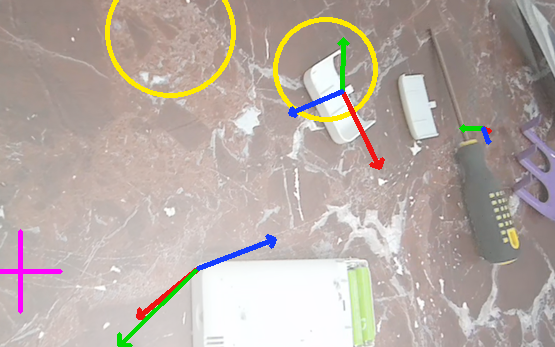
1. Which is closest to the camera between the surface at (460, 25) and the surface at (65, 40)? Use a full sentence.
The surface at (460, 25) and the surface at (65, 40) differ in depth, and the closer of them is the surface at (65, 40).
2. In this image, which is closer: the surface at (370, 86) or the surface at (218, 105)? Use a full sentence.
Out of the surface at (370, 86) and the surface at (218, 105), closest to the camera is the surface at (218, 105).
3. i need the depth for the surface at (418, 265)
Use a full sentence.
The surface at (418, 265) appears at a camera distance of 37.3 cm.
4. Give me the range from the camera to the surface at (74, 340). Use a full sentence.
From the look of it, the surface at (74, 340) is 21.8 cm from the camera.
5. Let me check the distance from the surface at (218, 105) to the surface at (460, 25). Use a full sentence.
distance from the surface at (218, 105) to the surface at (460, 25) is roughly 28.4 cm
